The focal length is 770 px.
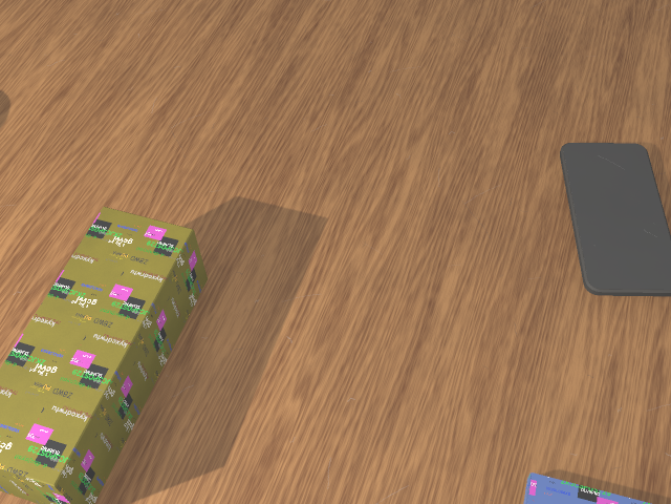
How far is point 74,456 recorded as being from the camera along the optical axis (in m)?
0.467

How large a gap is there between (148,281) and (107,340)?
0.163 feet

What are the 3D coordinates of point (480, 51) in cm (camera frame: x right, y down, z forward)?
(14.3, -19.7, 76.3)

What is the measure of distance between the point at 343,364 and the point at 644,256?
25.3 centimetres

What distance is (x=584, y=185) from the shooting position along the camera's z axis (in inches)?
25.55

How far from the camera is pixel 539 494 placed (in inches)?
19.48

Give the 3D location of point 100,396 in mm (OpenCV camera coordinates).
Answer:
(-146, 90, 484)

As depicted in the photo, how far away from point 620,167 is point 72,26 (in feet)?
1.821

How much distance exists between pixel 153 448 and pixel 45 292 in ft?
0.539

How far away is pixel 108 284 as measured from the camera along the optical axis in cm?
53.3

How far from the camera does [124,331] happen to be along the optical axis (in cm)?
51.1

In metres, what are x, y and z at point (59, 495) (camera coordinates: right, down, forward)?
(-0.166, 0.145, 0.467)

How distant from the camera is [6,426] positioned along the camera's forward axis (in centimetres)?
47.4

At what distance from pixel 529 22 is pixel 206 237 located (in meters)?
0.406

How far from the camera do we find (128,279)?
534 millimetres

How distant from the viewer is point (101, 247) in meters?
0.551

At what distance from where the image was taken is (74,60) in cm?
76.8
